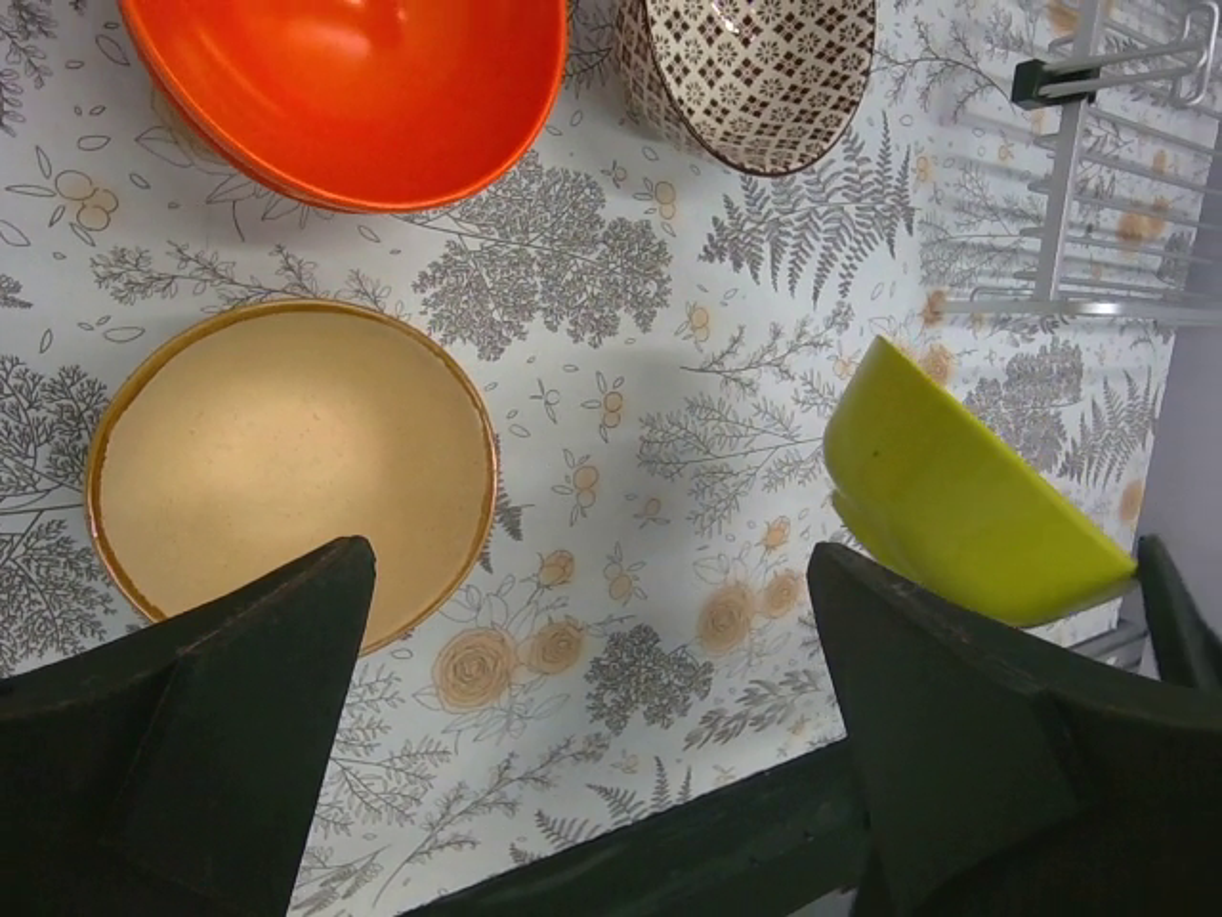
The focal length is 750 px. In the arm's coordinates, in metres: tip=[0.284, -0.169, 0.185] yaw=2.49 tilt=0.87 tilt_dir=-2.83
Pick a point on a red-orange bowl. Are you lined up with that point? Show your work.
Red-orange bowl: pixel (388, 106)
Going straight down, the gripper lands at: (363, 446)
Error right in the picture ~ 0.001 m
Error up in the picture ~ 0.108 m
Picture right, in the arm's axes = (cos(yaw), sin(yaw)) = (cos(2.49), sin(2.49)) = (-0.795, 0.606)
Picture up, in the arm's axes = (-sin(yaw), cos(yaw)) = (-0.606, -0.795)
Move = error right * picture right + error up * picture up = 0.001 * (-0.795, 0.606) + 0.108 * (-0.606, -0.795) = (-0.066, -0.085) m
Target = tip + move = (0.284, -0.169) + (-0.066, -0.085) = (0.218, -0.254) m
Distance to move = sqrt((-0.066)**2 + (-0.085)**2) = 0.108 m
Lined up (within 0.02 m)? 0.108 >= 0.02, so no
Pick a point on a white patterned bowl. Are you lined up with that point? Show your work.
White patterned bowl: pixel (753, 85)
Going straight down, the gripper lands at: (363, 446)
Error right in the picture ~ 0.172 m
Error up in the picture ~ 0.147 m
Picture right, in the arm's axes = (cos(yaw), sin(yaw)) = (cos(2.49), sin(2.49)) = (-0.795, 0.606)
Picture up, in the arm's axes = (-sin(yaw), cos(yaw)) = (-0.606, -0.795)
Move = error right * picture right + error up * picture up = 0.172 * (-0.795, 0.606) + 0.147 * (-0.606, -0.795) = (-0.226, -0.013) m
Target = tip + move = (0.284, -0.169) + (-0.226, -0.013) = (0.058, -0.182) m
Distance to move = sqrt((-0.226)**2 + (-0.013)**2) = 0.226 m
Lined up (within 0.02 m)? 0.226 >= 0.02, so no
